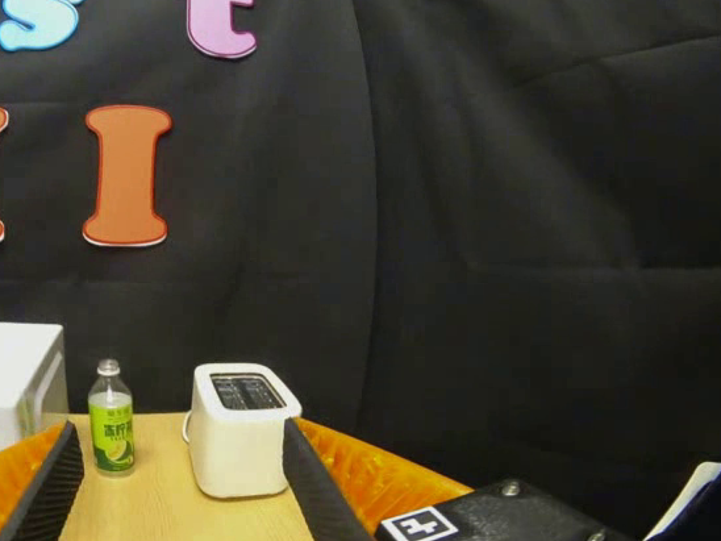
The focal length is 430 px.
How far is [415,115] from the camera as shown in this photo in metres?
0.891

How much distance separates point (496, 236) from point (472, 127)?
0.794 feet

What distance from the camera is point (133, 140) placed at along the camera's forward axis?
0.651 metres

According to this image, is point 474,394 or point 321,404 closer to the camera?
point 474,394

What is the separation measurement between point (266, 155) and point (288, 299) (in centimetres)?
33.2

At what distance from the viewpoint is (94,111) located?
1.976 feet

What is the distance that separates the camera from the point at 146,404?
2.306 feet

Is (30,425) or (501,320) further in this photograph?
(501,320)

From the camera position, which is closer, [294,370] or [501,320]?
[501,320]

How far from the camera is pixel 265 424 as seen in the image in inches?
17.16

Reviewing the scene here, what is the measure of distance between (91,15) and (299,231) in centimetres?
68.1

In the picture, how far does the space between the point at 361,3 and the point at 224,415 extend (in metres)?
1.157

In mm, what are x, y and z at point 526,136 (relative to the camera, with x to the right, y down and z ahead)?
(335, -256, 713)

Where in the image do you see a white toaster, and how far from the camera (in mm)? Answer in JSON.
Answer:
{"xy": [238, 428], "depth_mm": 423}

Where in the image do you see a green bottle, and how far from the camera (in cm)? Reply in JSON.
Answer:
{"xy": [111, 435], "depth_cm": 42.1}

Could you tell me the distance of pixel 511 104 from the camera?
72.8cm

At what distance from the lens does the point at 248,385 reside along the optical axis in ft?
1.715

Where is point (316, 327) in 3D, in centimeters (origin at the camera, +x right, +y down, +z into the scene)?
(-9.0, 13.5, 89.1)

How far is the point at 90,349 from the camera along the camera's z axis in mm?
634
